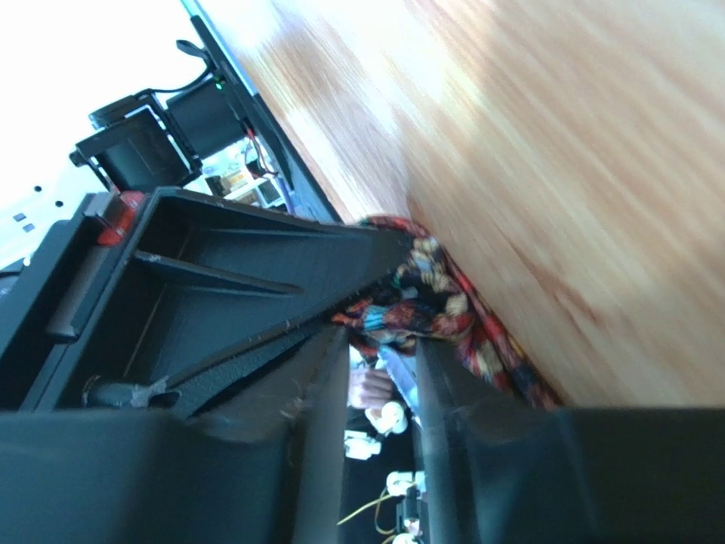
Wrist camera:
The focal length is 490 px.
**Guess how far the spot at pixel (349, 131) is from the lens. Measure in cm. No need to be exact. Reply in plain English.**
Relative to the camera, the spot at pixel (349, 131) sits at a depth of 16 centimeters.

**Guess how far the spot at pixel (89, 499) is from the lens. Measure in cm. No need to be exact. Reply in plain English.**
Relative to the camera, the spot at pixel (89, 499) sits at a depth of 3 centimeters.

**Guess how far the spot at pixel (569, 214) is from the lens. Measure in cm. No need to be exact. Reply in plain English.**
Relative to the camera, the spot at pixel (569, 214) sits at a depth of 7 centimeters.

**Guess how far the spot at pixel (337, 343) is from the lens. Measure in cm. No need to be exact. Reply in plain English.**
Relative to the camera, the spot at pixel (337, 343) sits at a depth of 12 centimeters.

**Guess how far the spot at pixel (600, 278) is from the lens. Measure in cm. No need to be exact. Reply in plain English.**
Relative to the camera, the spot at pixel (600, 278) sits at a depth of 7 centimeters.

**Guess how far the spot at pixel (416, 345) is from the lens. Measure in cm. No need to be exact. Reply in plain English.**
Relative to the camera, the spot at pixel (416, 345) sits at a depth of 14 centimeters.

